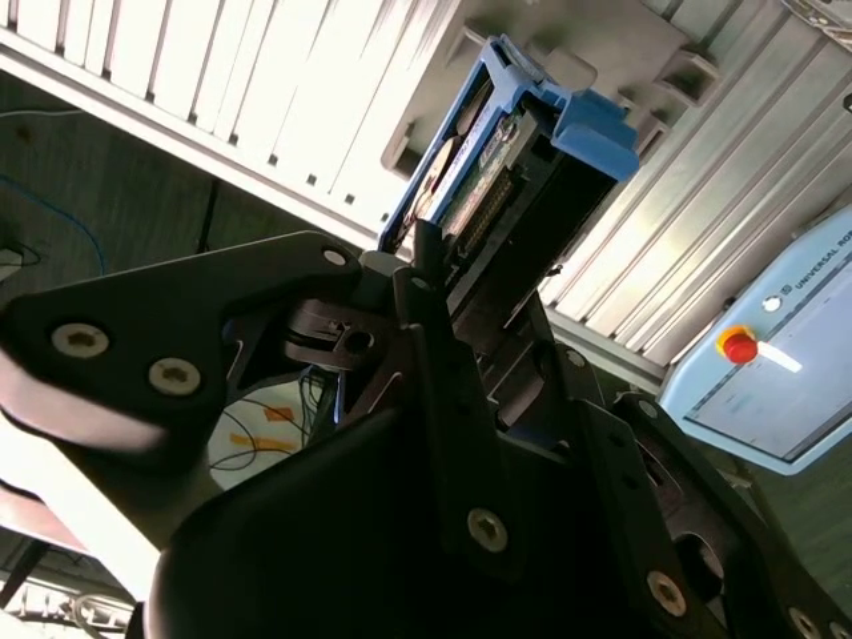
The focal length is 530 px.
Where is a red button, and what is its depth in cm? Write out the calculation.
Pixel: (740, 349)
Endpoints: (726, 354), (756, 344)
Size in pixels = √((756 - 726)² + (354 - 344)²) = 32 px
Physical size ≈ 2.9 cm
Depth = focal length · physical size / size in pixels = 530 · 2.9 / 32 = 48.0 cm
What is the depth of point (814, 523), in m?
1.955
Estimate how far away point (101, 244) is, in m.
1.524
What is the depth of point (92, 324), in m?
0.074
